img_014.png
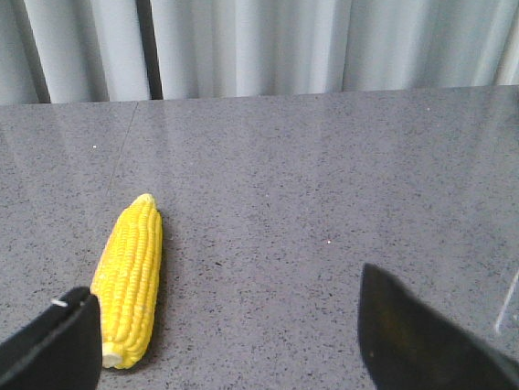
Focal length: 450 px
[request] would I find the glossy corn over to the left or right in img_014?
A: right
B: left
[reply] B: left
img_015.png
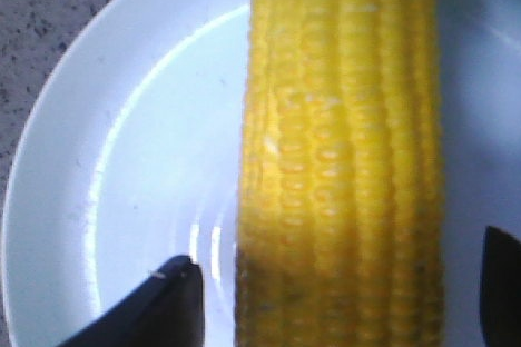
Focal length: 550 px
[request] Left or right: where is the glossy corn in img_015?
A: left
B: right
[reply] B: right
